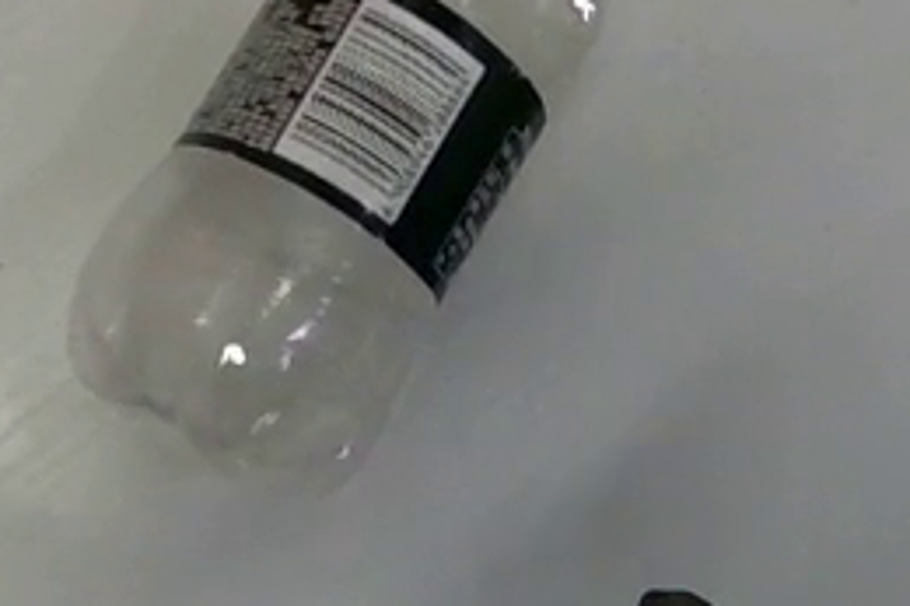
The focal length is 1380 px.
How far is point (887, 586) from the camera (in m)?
0.306
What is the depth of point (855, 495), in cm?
30.5
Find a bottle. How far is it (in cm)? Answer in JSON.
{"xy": [260, 288], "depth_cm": 23.2}
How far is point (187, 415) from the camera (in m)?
0.239
